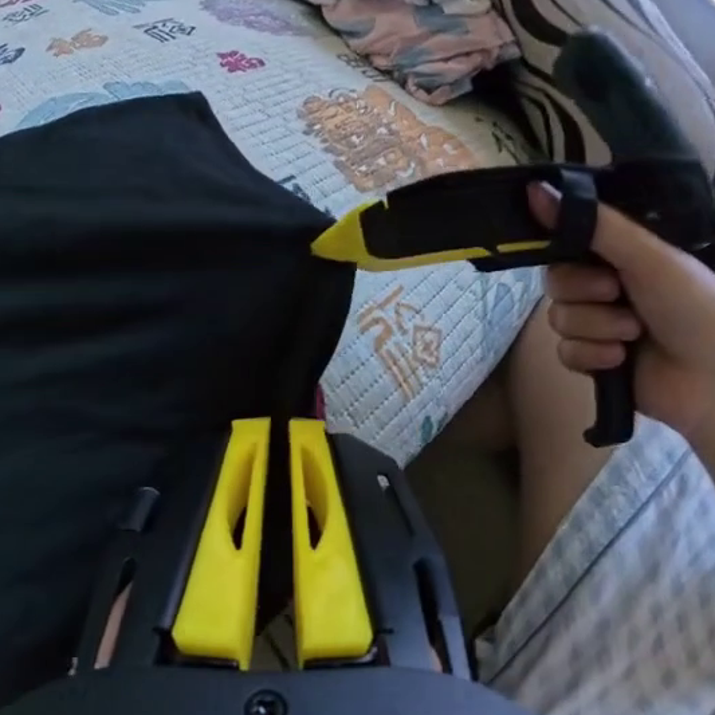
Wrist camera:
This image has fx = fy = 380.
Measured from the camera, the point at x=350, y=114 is 35.3cm away.
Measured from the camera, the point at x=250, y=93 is 31.0cm away.
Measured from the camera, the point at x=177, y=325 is 18.4cm away.
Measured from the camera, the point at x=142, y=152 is 21.2cm away.
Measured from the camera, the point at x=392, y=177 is 33.0cm away.
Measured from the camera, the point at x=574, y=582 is 19.8cm away.
